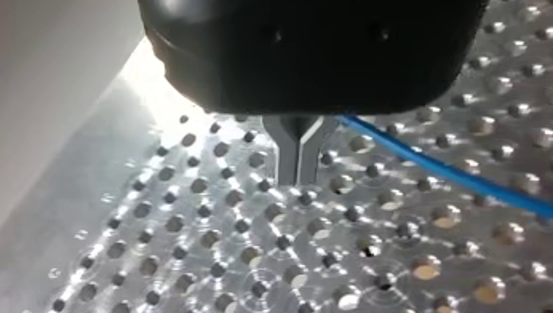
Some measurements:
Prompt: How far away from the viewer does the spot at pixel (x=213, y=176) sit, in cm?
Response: 21.5 cm

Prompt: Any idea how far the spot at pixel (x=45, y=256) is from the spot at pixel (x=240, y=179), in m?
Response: 0.097 m

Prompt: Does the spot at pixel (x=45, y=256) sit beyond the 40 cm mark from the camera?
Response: No

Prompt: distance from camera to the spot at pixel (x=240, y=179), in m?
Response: 0.210 m

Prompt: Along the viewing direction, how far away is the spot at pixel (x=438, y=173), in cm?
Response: 18.3 cm

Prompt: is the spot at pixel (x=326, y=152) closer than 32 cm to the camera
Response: Yes

